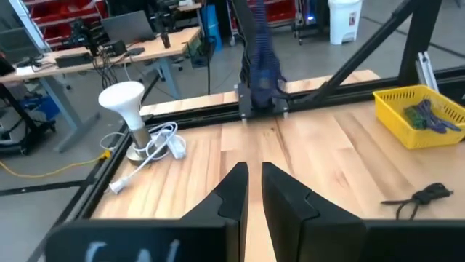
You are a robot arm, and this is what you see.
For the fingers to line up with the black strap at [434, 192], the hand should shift 29.3 centimeters right.
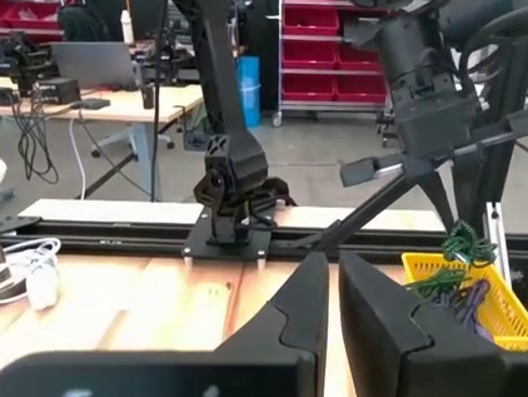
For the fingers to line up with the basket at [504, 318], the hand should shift 22.1 centimeters right.
